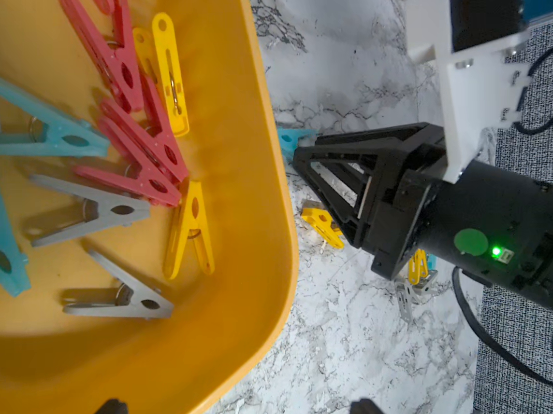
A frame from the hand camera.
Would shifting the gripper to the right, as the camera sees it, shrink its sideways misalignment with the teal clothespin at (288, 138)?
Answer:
Yes.
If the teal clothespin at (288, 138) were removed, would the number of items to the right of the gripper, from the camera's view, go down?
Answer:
Yes.
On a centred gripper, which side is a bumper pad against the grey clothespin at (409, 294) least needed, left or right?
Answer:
Left.
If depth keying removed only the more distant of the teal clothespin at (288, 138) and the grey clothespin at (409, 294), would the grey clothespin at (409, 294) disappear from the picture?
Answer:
Yes.
